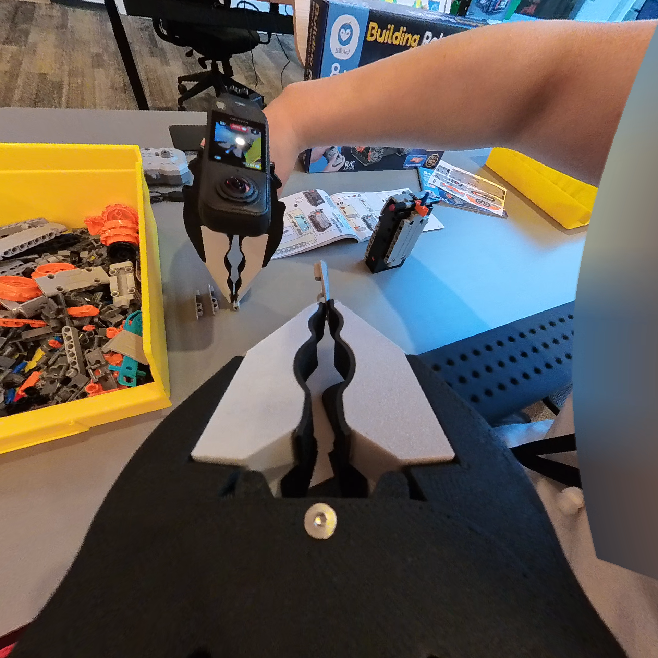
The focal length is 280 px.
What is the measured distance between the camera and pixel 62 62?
211.7cm

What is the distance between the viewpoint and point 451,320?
1.287 feet

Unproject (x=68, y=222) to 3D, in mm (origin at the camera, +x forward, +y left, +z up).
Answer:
(351, 331, 135)

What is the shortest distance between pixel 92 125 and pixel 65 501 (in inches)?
24.36

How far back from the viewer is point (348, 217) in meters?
0.47

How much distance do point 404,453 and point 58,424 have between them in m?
0.26

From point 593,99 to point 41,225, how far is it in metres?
0.56

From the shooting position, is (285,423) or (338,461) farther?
(338,461)

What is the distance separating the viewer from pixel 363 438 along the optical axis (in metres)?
0.07

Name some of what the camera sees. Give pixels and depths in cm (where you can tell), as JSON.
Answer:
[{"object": "open instruction booklet", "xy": [331, 217], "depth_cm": 44.1}, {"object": "grey table", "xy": [463, 284], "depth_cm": 43.9}, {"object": "sticker sheet", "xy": [466, 192], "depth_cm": 60.2}, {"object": "yellow bin", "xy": [156, 320]}, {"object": "yellow lid", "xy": [541, 185], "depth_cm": 60.1}]

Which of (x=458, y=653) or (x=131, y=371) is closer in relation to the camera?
(x=458, y=653)

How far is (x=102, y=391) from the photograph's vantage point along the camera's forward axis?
23.8cm

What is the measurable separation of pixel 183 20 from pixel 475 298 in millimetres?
1740

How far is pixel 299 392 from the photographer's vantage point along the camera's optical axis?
3.21 inches

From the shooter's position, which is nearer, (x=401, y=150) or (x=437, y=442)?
(x=437, y=442)

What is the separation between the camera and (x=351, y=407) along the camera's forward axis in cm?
7.7

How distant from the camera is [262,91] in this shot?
2467 millimetres

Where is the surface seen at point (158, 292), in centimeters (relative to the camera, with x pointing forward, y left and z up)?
(29.0, 18.0, 3.9)
